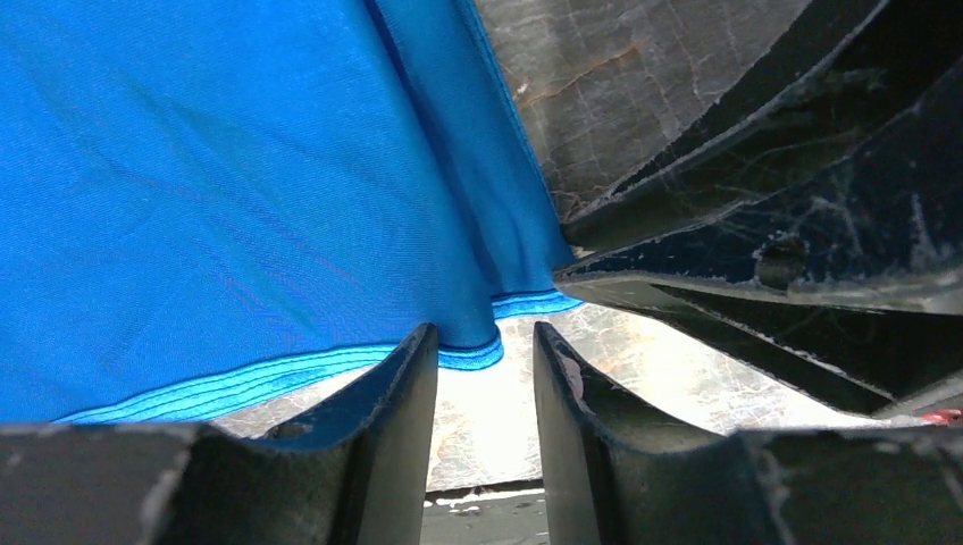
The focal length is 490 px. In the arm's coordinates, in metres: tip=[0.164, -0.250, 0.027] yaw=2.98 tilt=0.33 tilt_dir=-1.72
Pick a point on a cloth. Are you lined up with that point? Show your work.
Cloth: at (275, 201)
Spot straight below the gripper: (482, 335)
Gap right in the picture ≈ -0.059 m
Gap up in the picture ≈ 0.038 m
Picture right, in the arm's axes = (cos(yaw), sin(yaw)) = (cos(2.98), sin(2.98)) = (-0.987, 0.161)
Picture up, in the arm's axes = (-sin(yaw), cos(yaw)) = (-0.161, -0.987)
Move = gap right * picture right + gap up * picture up = -0.059 * (-0.987, 0.161) + 0.038 * (-0.161, -0.987) = (0.052, -0.047) m
New position = tip + move = (0.164, -0.250) + (0.052, -0.047) = (0.216, -0.297) m
Length of the move = sqrt(0.052^2 + (-0.047)^2) = 0.070 m
Lined up (within 0.02 m)? 0.070 >= 0.02, so no
